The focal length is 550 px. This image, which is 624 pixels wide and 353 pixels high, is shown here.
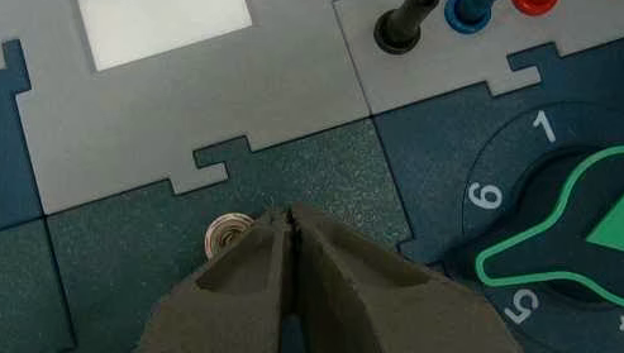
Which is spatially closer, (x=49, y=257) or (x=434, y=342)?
(x=434, y=342)

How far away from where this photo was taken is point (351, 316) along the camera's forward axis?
0.087m

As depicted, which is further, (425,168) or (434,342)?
(425,168)

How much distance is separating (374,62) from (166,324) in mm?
111

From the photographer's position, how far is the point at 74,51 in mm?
154

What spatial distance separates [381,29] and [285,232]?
2.92 inches

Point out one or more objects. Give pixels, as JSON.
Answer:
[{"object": "top switch", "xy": [225, 234]}]

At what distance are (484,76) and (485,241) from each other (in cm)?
5.0

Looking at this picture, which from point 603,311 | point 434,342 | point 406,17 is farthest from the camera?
point 603,311

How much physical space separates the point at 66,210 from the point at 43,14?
0.059m

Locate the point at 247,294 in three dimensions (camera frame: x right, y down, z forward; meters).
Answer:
(-0.011, 0.019, 0.089)

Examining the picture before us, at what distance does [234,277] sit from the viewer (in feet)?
0.309

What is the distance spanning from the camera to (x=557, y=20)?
6.84 inches

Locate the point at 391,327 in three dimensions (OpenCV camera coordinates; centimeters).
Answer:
(1.1, 2.1, 8.0)

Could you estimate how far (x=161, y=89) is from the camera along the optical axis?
0.156 meters

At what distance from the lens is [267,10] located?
162mm

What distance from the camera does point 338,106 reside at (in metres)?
0.163

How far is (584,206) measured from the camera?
148mm
